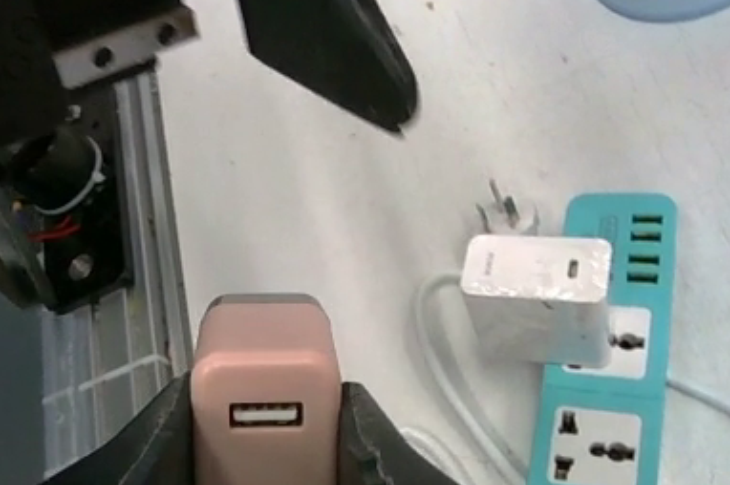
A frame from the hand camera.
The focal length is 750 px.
Question: After swapping the teal power strip with the pink USB charger plug, is the teal power strip on the left or right side of the pink USB charger plug, as seen by the camera?
A) right
B) left
Answer: B) left

Question: Camera's view: is leftward or rightward the way to push the pink USB charger plug so it ends up touching the white charger?
A) leftward
B) rightward
Answer: B) rightward

Question: A time-of-flight sensor at the camera times light round trips. Which gives the shorter round trip: the teal power strip or the pink USB charger plug?
A) the teal power strip
B) the pink USB charger plug
Answer: B) the pink USB charger plug

Question: With only the camera's flash as light, would the pink USB charger plug receive less flash light than the white charger?
A) no
B) yes
Answer: A) no

Question: Sweeping a ruler's edge bottom-to-top across the picture, which object does it meet first, the teal power strip or the white charger?
A) the white charger
B) the teal power strip
Answer: B) the teal power strip

